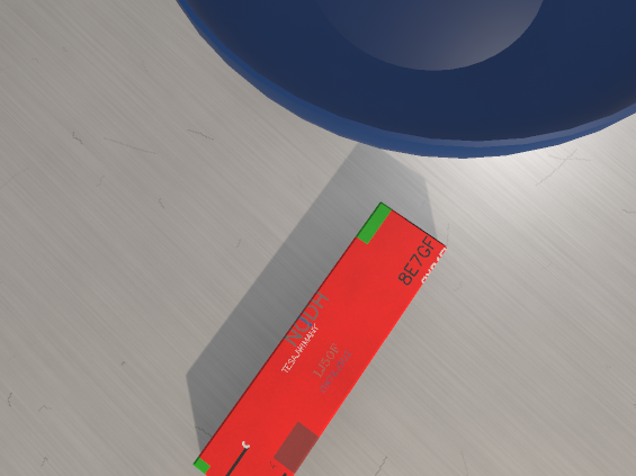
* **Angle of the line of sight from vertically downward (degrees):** 12
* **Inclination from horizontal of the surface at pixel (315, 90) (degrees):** 42
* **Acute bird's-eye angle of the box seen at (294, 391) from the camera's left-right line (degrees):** 54
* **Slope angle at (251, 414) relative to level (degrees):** 0
